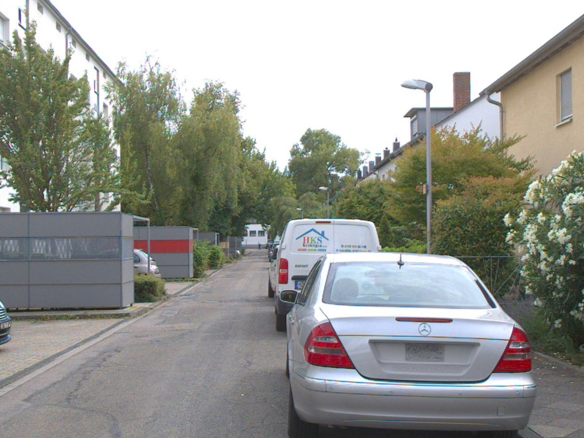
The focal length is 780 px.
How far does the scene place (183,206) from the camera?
51018 mm

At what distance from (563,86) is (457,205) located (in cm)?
637

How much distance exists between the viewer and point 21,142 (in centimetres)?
2327

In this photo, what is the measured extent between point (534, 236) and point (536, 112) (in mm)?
12919

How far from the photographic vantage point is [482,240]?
14.9m

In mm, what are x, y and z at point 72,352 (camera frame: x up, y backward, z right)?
(-1947, -11753, -3360)

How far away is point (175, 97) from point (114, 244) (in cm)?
3290

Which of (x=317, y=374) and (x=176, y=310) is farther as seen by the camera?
(x=176, y=310)

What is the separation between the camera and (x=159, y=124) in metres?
47.2

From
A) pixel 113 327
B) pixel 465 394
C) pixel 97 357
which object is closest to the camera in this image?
pixel 465 394

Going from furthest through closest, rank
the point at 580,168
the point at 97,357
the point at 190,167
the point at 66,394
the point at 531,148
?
the point at 190,167, the point at 531,148, the point at 97,357, the point at 580,168, the point at 66,394

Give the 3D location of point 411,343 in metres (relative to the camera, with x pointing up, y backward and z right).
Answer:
(-0.80, -5.26, 0.81)

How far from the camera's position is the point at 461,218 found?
1492cm

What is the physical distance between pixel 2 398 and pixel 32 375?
1.52 metres

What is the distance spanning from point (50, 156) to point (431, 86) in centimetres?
1252

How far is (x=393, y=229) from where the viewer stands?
28893 mm

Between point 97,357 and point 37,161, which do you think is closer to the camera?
point 97,357

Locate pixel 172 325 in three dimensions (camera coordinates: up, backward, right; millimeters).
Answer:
(-2005, -15178, -2361)

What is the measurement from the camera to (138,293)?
2220cm

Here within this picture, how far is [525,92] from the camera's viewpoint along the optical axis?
22.1 m

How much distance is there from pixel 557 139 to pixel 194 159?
1269 inches

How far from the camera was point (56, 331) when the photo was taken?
15.1m

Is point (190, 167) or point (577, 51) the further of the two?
point (190, 167)
